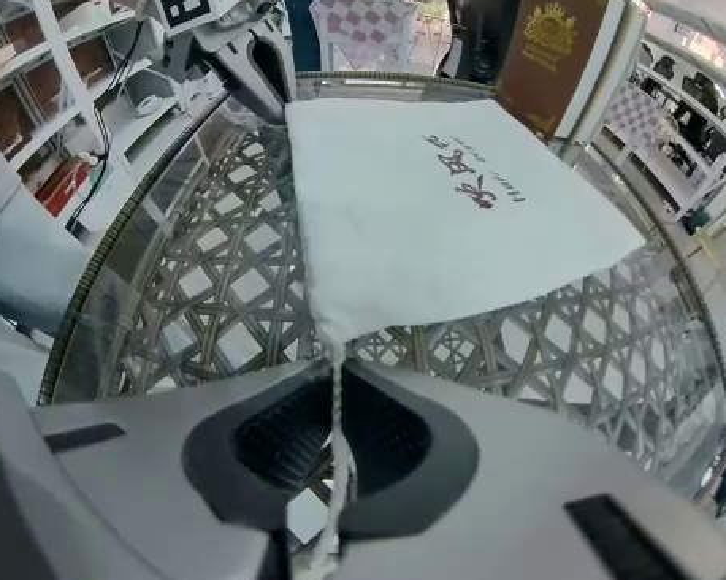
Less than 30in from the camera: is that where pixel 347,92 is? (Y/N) Y
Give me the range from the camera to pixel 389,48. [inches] 39.6in
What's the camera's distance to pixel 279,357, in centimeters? 14.3cm
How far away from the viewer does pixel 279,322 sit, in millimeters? 143mm
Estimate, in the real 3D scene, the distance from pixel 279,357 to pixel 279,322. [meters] 0.022m
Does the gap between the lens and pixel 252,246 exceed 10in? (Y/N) N
